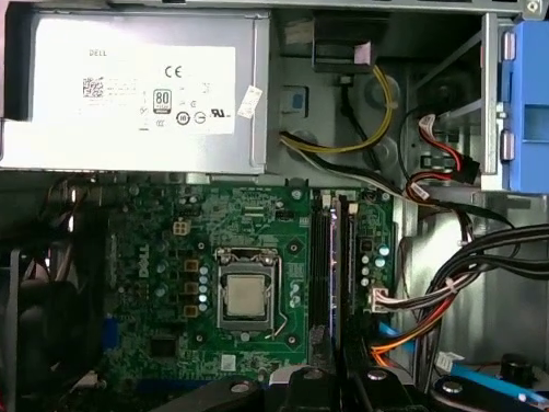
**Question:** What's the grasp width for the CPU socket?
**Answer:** Approximately 1.8 inches.

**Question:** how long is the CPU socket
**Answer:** About 2.6 inches.

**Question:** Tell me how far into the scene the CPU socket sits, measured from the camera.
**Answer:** 13.6 inches from the camera.

